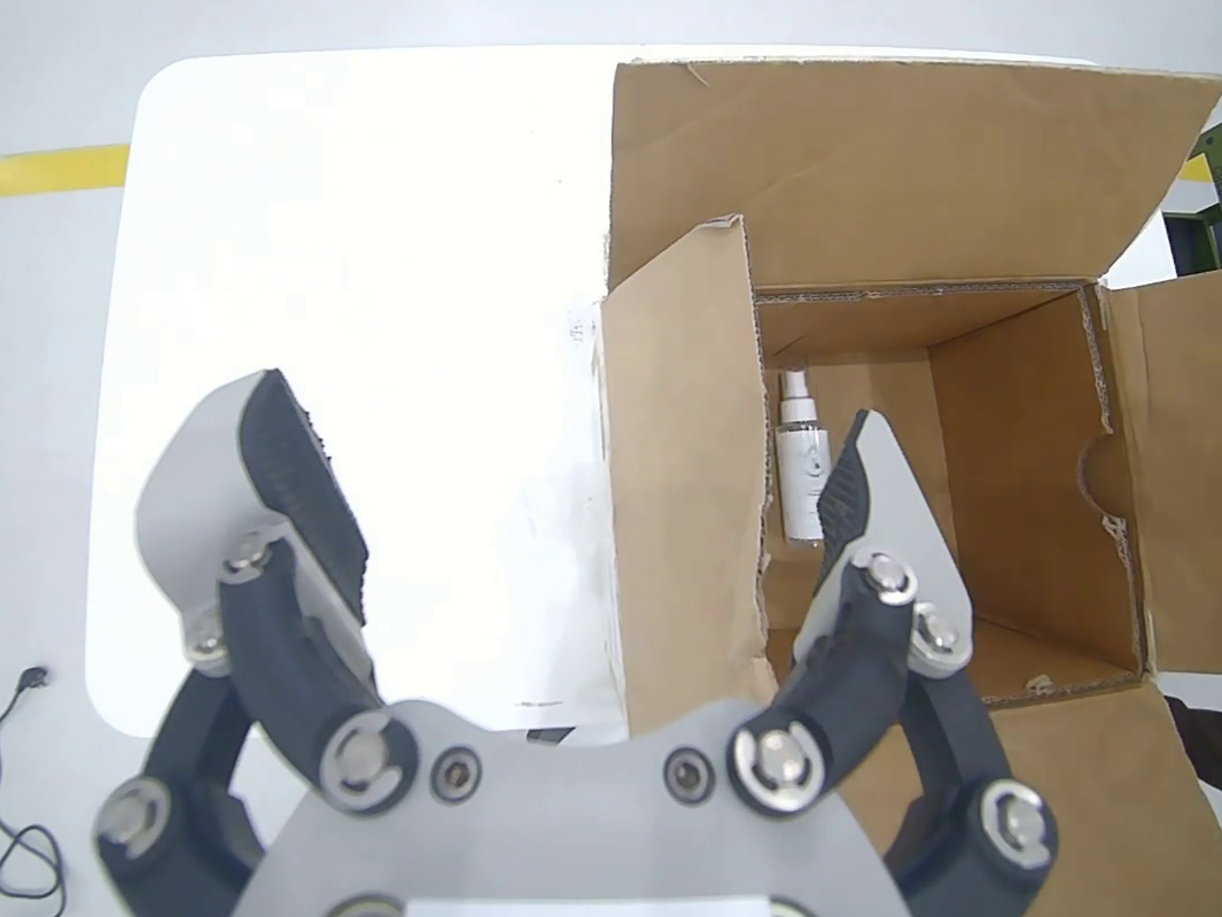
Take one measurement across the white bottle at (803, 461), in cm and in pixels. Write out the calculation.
True size ≈ 13.5 cm
Edges: (799, 370), (808, 543)
Size in pixels = √((808 - 799)² + (543 - 370)²) = 173 px
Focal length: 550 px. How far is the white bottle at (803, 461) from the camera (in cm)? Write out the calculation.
Depth = focal length · true size / size in pixels = 550 · 13.5 / 173 = 42.9 cm
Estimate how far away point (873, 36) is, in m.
0.541
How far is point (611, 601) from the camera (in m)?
0.439
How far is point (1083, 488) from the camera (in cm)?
33.0
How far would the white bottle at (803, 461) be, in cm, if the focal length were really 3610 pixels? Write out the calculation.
Depth = focal length · true size / size in pixels = 3610 · 13.5 / 173 = 281.7 cm
